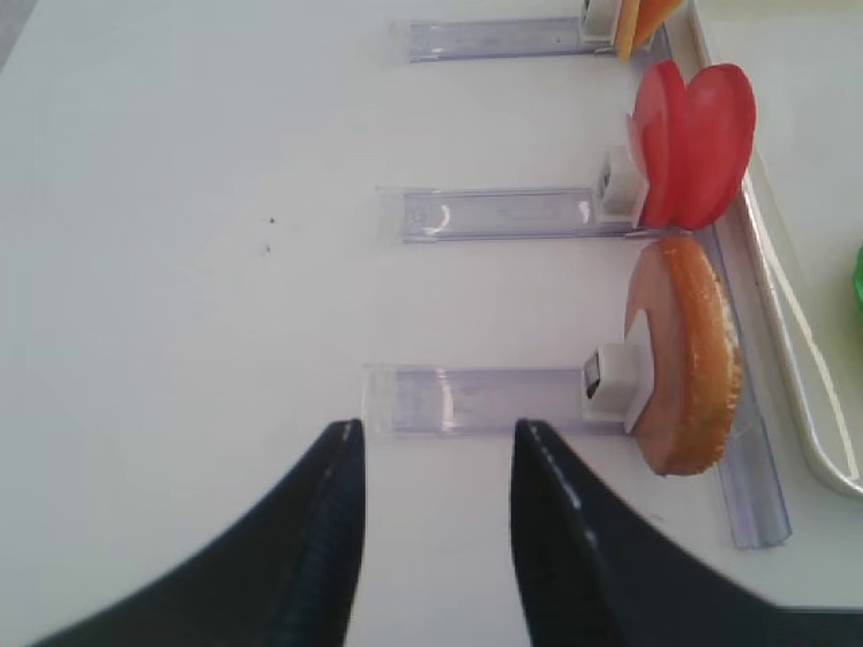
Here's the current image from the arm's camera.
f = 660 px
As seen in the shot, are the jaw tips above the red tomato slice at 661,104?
no
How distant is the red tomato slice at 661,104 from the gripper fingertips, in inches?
10in
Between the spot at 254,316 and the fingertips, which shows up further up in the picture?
the spot at 254,316
